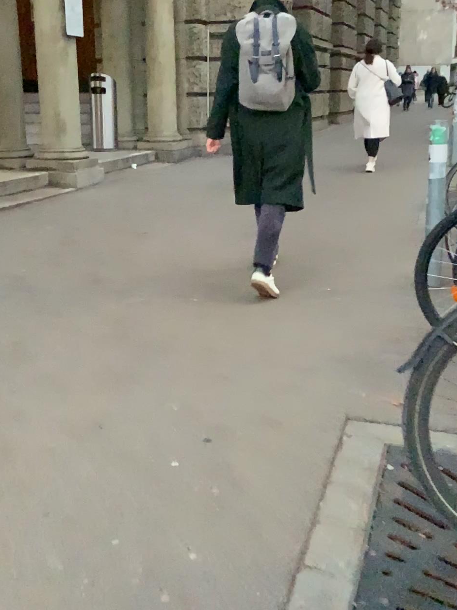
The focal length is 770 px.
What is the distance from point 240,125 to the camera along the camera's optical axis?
4283 mm

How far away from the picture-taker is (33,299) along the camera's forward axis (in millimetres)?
4119

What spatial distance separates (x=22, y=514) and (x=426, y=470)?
44.0 inches

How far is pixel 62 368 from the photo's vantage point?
3.22m

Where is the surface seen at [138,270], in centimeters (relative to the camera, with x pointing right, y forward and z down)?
(-54, 467, -21)

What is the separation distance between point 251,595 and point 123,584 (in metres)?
0.31

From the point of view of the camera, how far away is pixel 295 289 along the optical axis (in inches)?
172

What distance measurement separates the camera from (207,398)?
9.74ft

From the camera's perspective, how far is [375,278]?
454 centimetres

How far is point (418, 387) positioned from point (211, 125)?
2854mm

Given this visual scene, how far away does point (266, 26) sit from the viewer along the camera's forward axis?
13.4 ft

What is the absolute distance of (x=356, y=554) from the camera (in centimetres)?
206

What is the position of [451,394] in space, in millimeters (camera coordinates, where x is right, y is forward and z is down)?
(845, 2969, 337)

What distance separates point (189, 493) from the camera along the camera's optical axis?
231 cm

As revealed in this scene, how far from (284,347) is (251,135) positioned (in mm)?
1369

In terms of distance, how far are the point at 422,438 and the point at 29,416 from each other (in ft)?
4.64

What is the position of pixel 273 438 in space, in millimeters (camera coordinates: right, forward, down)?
(152, 2657, 450)
